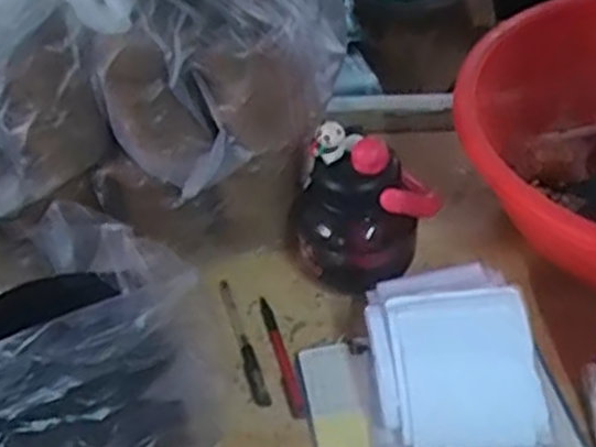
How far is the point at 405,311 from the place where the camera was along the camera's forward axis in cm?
68.7

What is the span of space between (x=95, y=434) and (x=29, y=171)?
0.254 m

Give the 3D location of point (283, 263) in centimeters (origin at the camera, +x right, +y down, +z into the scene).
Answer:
(-1.4, 4.0, 83.2)

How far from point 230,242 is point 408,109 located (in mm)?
354

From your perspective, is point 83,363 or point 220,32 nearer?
point 83,363

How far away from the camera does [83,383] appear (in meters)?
0.644

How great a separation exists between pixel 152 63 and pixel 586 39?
468mm

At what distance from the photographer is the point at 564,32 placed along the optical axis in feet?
2.910

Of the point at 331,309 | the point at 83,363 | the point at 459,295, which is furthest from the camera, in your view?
the point at 331,309

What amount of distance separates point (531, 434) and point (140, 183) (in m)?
0.396

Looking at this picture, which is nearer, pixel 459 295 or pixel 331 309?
pixel 459 295

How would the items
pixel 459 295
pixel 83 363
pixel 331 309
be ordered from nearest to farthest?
pixel 83 363, pixel 459 295, pixel 331 309

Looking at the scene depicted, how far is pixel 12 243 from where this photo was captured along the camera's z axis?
0.800m

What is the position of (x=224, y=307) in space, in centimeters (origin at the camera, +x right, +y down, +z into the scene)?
(-7.0, 8.0, 79.2)

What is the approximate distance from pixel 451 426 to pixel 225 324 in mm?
231

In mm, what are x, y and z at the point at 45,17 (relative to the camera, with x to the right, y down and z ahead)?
(-221, -181, 731)

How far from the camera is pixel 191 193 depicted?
76.5 cm

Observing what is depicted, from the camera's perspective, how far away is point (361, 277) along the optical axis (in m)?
0.778

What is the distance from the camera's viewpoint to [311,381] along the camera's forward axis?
73.1cm

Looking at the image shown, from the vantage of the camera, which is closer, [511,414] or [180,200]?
[511,414]

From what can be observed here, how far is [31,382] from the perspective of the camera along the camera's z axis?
0.624 metres

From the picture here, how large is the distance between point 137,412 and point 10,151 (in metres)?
0.265

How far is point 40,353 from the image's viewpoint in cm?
62.1
